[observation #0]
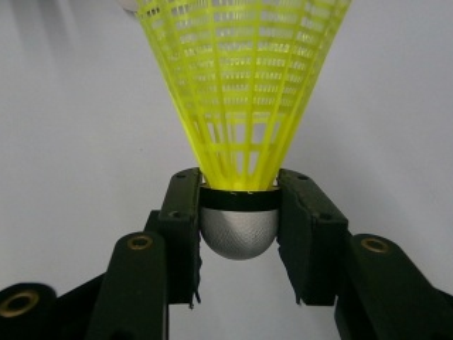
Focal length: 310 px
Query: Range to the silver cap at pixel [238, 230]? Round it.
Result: 8 centimetres
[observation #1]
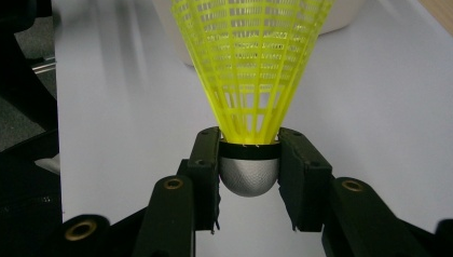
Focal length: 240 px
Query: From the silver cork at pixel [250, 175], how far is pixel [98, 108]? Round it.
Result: 26 centimetres
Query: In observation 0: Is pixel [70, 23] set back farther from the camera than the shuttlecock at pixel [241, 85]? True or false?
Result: true
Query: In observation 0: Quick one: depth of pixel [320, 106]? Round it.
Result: 25 centimetres
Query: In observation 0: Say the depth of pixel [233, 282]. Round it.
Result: 20 centimetres
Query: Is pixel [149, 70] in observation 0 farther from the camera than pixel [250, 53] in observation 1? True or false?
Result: true
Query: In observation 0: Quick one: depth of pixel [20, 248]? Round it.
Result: 22 centimetres
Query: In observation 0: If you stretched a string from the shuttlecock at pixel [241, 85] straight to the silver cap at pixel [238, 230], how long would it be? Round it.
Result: 4 centimetres
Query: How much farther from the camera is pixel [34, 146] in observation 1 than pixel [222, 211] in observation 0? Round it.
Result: 37 centimetres
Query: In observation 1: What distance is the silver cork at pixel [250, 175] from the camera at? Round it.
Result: 9 centimetres
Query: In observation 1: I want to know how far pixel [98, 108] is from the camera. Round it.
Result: 29 centimetres
